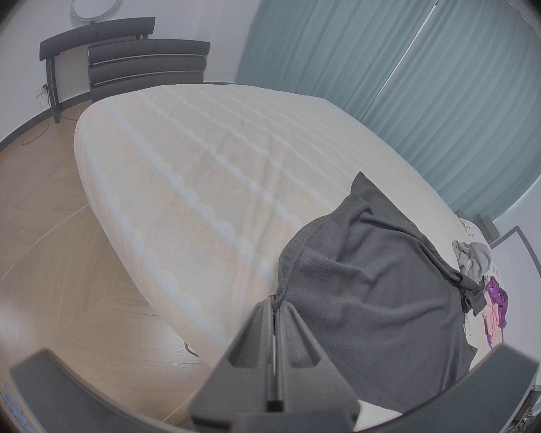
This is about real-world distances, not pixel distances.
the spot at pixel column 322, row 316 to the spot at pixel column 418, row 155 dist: 171.6 centimetres.
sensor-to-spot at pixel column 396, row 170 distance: 60.0 centimetres.
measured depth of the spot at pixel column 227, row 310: 12.7 centimetres.
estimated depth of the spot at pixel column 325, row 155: 36.7 centimetres.
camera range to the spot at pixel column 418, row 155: 109.6 centimetres.
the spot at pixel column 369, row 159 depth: 49.9 centimetres.
